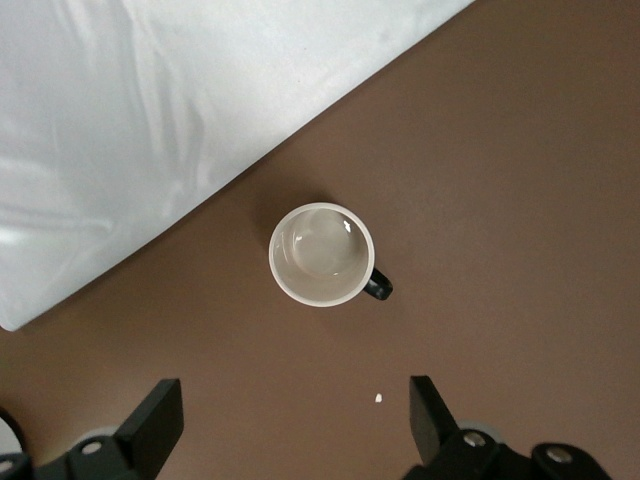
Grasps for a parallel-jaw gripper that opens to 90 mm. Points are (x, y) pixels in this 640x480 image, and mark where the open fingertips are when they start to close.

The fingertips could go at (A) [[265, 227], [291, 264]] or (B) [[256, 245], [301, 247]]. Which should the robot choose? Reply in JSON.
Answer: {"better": "B", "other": "finger_hits_object"}

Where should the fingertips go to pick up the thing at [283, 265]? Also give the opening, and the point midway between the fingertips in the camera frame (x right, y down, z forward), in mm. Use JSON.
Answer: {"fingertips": [[266, 229], [294, 239]], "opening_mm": 29, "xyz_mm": [-41, -7, 379]}

